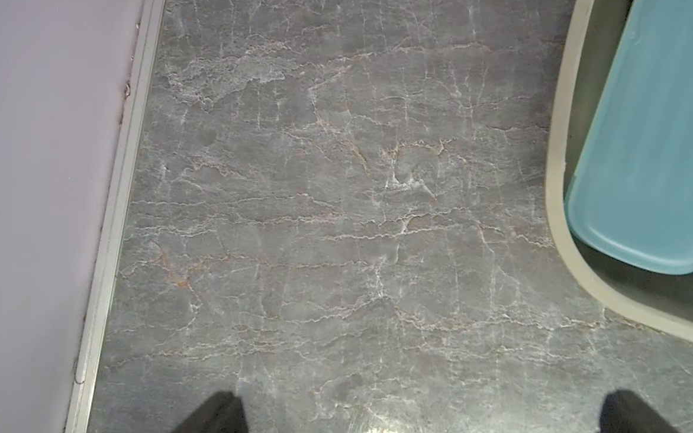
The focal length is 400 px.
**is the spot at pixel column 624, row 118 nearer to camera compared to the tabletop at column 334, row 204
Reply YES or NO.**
YES.

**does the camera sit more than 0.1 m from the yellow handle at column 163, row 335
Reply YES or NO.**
No yellow handle in this image.

